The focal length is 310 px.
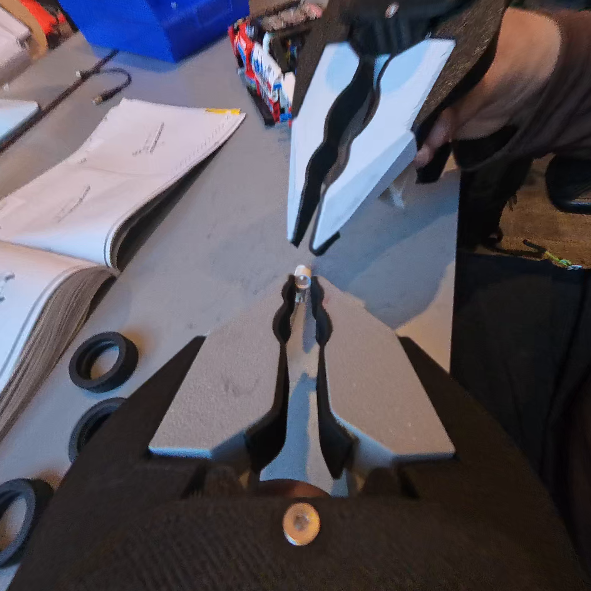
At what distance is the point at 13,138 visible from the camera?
0.468m

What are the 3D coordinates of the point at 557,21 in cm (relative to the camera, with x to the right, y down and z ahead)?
(15.6, -16.2, 18.7)

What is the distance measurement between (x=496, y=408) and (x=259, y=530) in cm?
27.3

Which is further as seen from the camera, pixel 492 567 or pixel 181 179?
pixel 181 179

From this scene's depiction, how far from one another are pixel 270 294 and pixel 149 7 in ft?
1.820

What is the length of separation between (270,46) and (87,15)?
1.396 ft

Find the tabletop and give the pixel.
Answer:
(215, 241)

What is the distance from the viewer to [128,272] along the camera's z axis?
0.929ft

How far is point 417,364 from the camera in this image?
0.275 ft

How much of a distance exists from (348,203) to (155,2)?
0.847 m

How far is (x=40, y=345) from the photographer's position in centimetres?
23.0

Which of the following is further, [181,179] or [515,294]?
[181,179]

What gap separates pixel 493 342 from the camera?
276 mm

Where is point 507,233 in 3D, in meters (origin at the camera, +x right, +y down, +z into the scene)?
(0.732, -0.207, 1.055)

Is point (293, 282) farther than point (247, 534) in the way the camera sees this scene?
Yes

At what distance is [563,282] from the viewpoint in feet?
0.951

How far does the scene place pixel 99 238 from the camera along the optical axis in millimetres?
273

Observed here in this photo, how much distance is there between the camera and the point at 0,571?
0.171 metres
